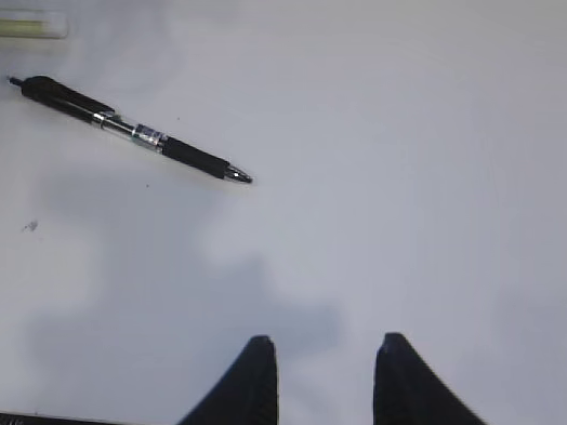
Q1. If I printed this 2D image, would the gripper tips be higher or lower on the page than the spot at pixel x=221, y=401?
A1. Higher.

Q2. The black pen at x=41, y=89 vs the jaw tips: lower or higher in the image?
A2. Higher.

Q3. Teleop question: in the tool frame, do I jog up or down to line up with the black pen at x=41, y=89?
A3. Up.

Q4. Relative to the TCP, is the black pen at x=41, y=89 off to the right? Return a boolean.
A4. False

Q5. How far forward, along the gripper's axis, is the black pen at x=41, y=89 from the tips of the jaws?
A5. 216 mm.

